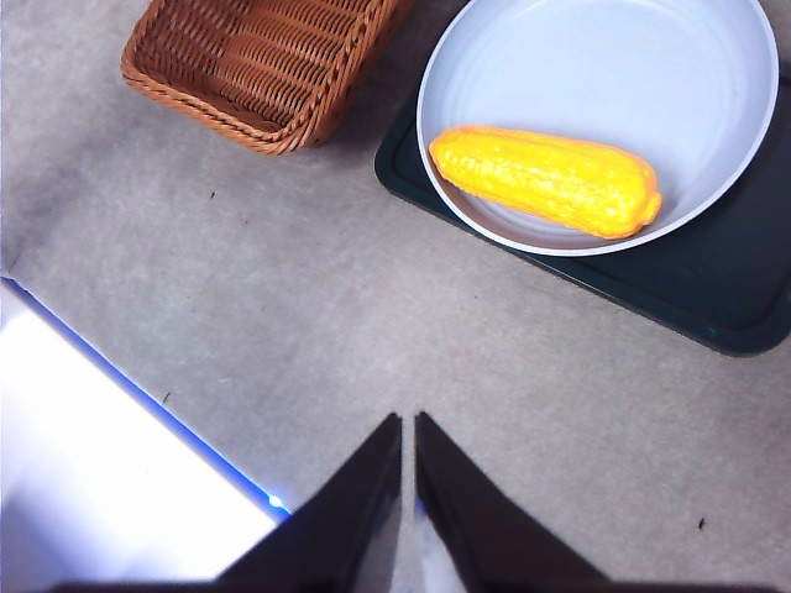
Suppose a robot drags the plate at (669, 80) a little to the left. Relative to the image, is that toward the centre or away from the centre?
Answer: toward the centre
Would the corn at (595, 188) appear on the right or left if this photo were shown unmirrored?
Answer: right
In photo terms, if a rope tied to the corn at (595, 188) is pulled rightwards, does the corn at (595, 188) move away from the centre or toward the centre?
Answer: away from the centre
